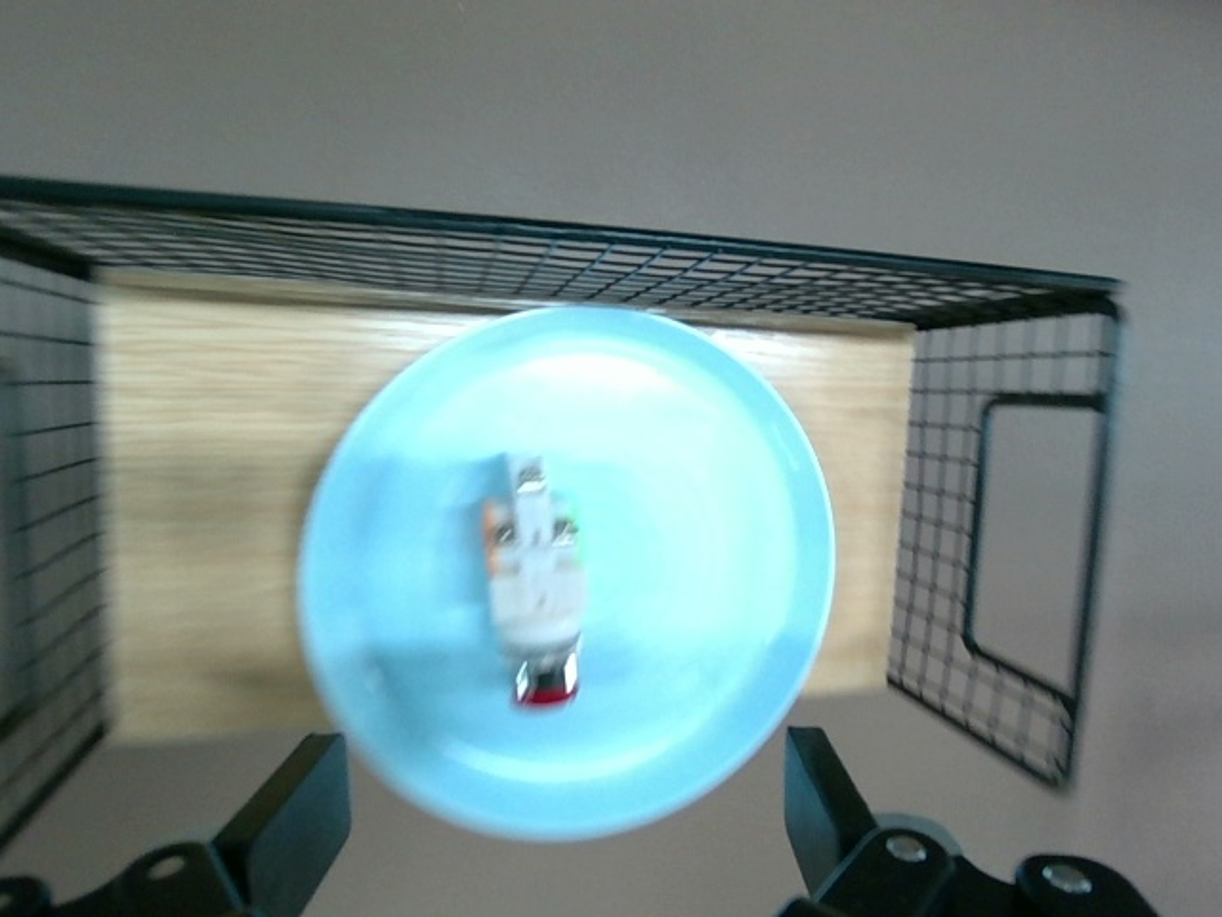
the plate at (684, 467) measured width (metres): 0.191
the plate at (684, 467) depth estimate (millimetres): 275
